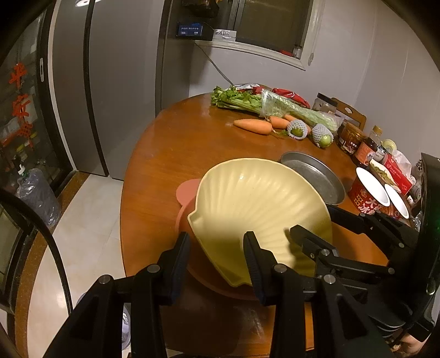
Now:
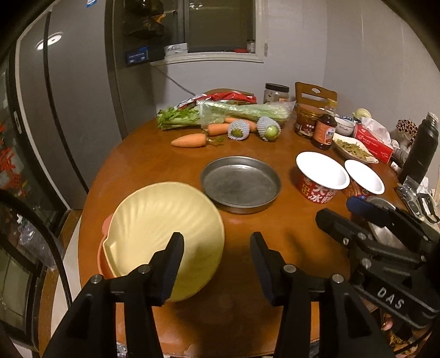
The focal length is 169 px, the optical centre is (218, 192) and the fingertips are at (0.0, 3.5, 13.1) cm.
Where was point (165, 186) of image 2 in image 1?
[264, 163]
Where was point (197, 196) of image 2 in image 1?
[300, 180]
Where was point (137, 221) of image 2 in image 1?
[226, 196]
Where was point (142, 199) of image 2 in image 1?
[234, 171]
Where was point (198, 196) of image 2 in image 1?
[302, 181]
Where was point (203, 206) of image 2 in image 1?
[307, 192]
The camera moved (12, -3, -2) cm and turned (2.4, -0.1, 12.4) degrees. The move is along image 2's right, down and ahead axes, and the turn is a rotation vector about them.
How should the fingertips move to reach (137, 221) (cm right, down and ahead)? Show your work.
Match in image 1: (226, 196)
Lens distortion: too large to triangulate
Depth by eye ≈ 20.7 cm
Right of the camera ≈ -10.9 cm
Down from the camera ≈ 3.9 cm
Offset = (right, down, depth) − fingertips = (-10.9, 3.9, 20.7) − (0.0, 3.5, 13.1) = (-10.9, 0.4, 7.6) cm
Between the fingers? no
